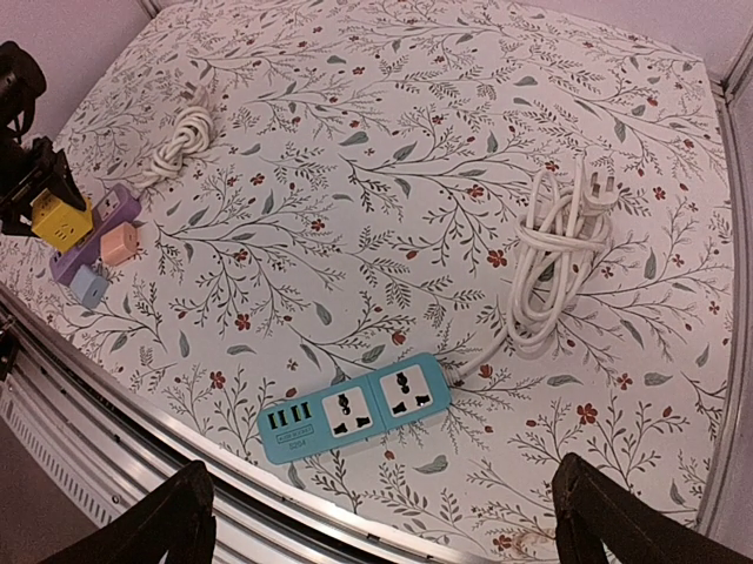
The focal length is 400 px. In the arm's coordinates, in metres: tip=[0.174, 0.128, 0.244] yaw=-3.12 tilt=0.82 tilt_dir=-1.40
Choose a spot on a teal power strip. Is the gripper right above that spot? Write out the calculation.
Teal power strip: at (357, 408)
Where the gripper would land: (427, 446)
Offset right in the picture: about -0.052 m
Offset up in the picture: about 0.033 m
Picture right, in the arm's axes = (cos(yaw), sin(yaw)) = (cos(-3.12), sin(-3.12)) = (-1.000, -0.022)
Picture up, in the arm's axes = (-sin(yaw), cos(yaw)) = (0.022, -1.000)
Move = offset right * picture right + offset up * picture up = -0.052 * (-1.000, -0.022) + 0.033 * (0.022, -1.000) = (0.053, -0.032) m
New position = tip + move = (0.174, 0.128) + (0.053, -0.032) = (0.227, 0.096) m
Length of the move = sqrt(0.053^2 + (-0.032)^2) = 0.062 m
Lined up (within 0.02 m)? 0.062 >= 0.02, so no
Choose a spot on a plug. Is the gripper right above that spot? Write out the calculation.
Plug: at (600, 188)
Where the gripper would land: (427, 446)
Offset right in the picture: about 0.173 m
Offset up in the picture: about 0.201 m
Picture right, in the arm's axes = (cos(yaw), sin(yaw)) = (cos(-3.12), sin(-3.12)) = (-1.000, -0.022)
Picture up, in the arm's axes = (-sin(yaw), cos(yaw)) = (0.022, -1.000)
Move = offset right * picture right + offset up * picture up = 0.173 * (-1.000, -0.022) + 0.201 * (0.022, -1.000) = (-0.169, -0.205) m
New position = tip + move = (0.174, 0.128) + (-0.169, -0.205) = (0.005, -0.077) m
Length of the move = sqrt((-0.169)^2 + (-0.205)^2) = 0.266 m
Lined up (within 0.02 m)? 0.266 >= 0.02, so no
